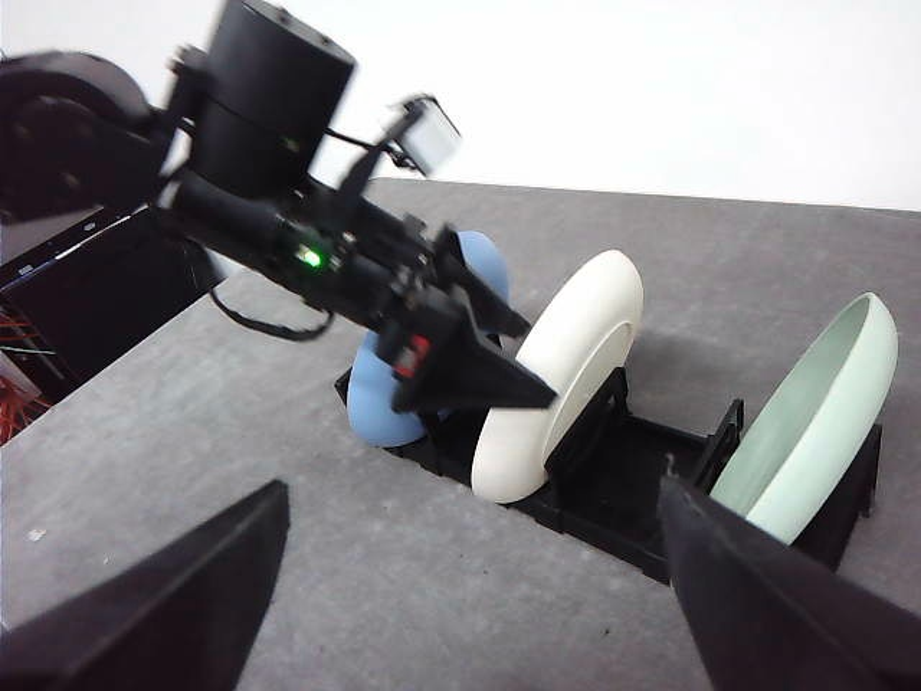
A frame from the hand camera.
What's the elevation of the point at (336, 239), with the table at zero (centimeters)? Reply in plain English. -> Its height is 28 cm.
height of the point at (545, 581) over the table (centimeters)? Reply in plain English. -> It's 0 cm up.
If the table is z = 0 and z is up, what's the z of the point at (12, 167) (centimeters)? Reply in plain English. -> Its height is 36 cm.
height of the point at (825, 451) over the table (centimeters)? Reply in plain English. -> Its height is 17 cm.
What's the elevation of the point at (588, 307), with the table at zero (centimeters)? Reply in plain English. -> Its height is 18 cm.
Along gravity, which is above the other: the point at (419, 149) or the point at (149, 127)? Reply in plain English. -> It's the point at (149, 127).
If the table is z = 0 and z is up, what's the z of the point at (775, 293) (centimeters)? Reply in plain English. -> Its height is 0 cm.
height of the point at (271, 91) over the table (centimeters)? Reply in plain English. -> It's 35 cm up.
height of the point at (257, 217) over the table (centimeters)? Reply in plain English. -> Its height is 30 cm.
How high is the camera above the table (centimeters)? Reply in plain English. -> The camera is at 42 cm.
